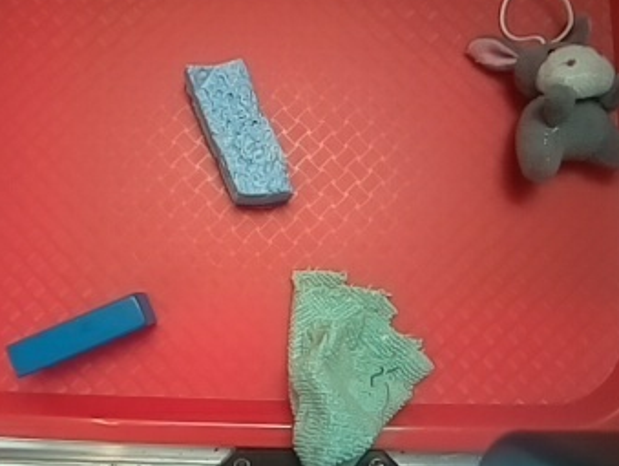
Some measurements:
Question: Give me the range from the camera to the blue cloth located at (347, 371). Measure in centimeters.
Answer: Approximately 27.0 cm.

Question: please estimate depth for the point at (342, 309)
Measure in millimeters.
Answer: Approximately 283 mm.

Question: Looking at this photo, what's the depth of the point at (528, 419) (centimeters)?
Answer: Approximately 28.4 cm.

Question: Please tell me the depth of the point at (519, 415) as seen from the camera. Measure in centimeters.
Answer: Approximately 28.5 cm.

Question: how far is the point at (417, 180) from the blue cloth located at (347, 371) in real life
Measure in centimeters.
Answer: Approximately 9.8 cm.

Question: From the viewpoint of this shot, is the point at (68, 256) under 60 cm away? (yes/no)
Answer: Yes.

